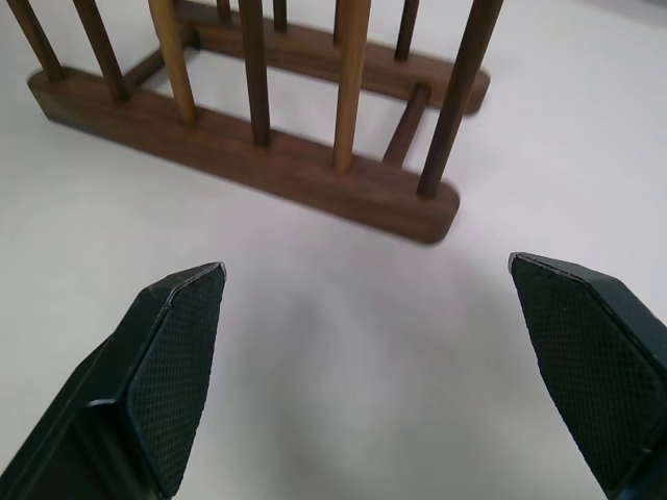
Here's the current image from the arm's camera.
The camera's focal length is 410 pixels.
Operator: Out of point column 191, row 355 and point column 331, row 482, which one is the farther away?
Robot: point column 331, row 482
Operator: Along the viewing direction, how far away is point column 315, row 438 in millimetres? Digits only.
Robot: 122
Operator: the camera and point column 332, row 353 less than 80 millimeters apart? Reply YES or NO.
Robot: NO
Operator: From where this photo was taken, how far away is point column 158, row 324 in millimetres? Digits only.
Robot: 68
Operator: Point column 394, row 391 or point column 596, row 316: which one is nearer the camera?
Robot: point column 596, row 316
